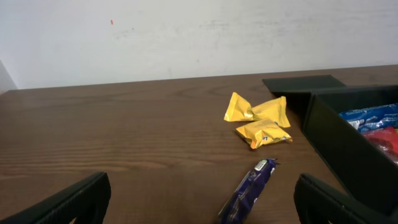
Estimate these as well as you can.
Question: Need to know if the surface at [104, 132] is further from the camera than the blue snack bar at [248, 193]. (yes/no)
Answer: yes

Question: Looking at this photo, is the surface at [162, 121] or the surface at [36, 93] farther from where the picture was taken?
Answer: surface at [36, 93]

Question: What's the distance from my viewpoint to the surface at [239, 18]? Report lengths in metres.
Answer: 0.545

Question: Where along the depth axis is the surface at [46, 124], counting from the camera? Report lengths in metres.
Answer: 0.440

